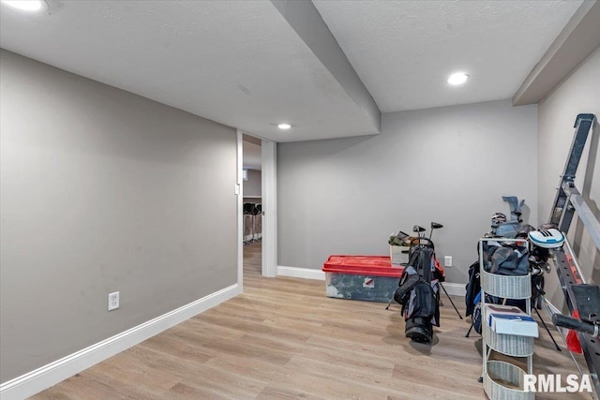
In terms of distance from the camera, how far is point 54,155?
1983 mm

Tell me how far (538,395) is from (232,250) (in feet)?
9.75

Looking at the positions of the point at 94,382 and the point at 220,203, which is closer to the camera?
the point at 94,382

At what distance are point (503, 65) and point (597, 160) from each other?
1014 mm

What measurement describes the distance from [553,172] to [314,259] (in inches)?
115

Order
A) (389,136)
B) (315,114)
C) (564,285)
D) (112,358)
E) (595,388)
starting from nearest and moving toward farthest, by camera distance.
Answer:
(595,388), (564,285), (112,358), (315,114), (389,136)

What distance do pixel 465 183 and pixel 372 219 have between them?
1.19 meters

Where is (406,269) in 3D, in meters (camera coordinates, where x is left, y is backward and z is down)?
(-0.87, -2.44, 0.57)

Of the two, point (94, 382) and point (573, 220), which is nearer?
point (94, 382)

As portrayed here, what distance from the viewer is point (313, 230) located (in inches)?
174

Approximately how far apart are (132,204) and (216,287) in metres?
1.39

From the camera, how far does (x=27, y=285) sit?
1.84 metres

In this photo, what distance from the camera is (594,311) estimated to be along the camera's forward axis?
4.84ft

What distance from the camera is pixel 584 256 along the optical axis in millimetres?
2236

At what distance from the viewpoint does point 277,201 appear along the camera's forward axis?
464 centimetres

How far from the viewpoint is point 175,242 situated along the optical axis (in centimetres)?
289

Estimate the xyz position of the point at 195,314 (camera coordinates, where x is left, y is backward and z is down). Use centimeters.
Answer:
(108, -308, 118)

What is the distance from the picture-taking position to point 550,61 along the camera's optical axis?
7.27 feet

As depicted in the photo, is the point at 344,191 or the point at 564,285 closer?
the point at 564,285

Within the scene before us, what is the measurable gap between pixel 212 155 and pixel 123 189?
3.61 ft

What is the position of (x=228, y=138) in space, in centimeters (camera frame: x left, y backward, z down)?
(85, -355, -74)

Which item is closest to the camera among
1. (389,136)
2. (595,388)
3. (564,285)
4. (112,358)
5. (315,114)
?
(595,388)

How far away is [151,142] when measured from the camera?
8.64 ft
